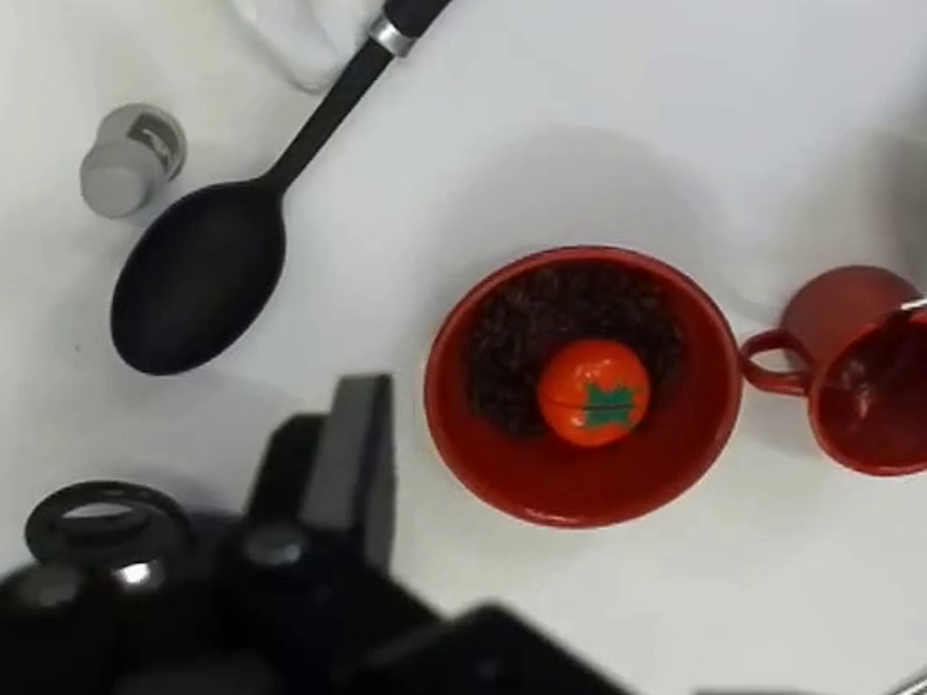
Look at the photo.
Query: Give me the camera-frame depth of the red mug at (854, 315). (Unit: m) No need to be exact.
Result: Somewhere near 0.65 m.
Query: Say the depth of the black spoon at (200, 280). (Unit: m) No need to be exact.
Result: 0.64 m from the camera.
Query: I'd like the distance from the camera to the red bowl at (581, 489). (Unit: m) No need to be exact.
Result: 0.68 m or so.
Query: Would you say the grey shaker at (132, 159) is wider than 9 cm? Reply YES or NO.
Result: NO
